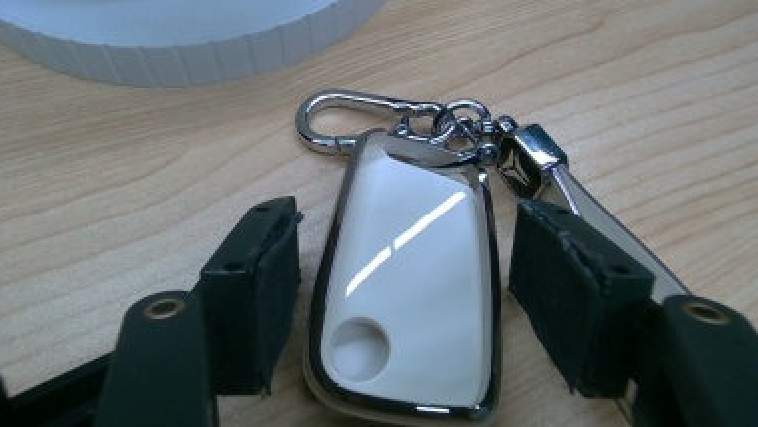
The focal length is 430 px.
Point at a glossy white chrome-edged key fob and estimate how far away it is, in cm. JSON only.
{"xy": [401, 364], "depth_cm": 8.7}
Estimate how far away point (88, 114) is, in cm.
12.9
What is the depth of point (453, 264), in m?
0.098
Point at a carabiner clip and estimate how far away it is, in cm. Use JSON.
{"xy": [401, 110], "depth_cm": 12.8}
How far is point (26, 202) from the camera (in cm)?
11.4
